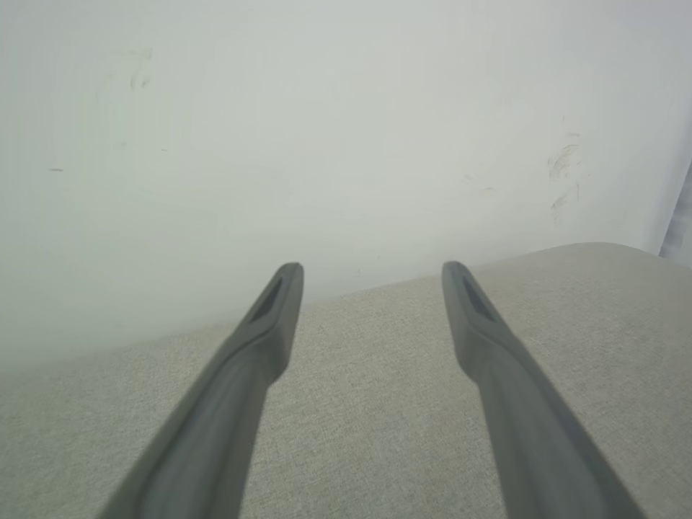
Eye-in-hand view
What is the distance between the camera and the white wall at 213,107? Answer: 17.9 inches.
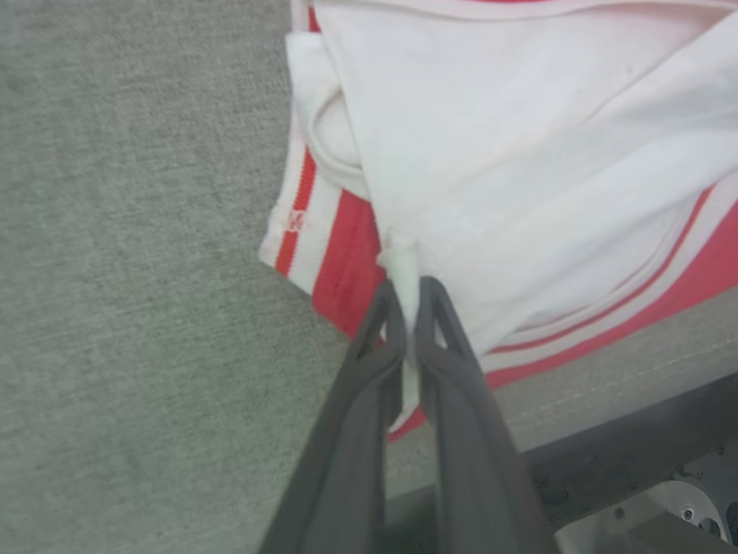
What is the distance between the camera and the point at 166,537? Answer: 5.1 inches.
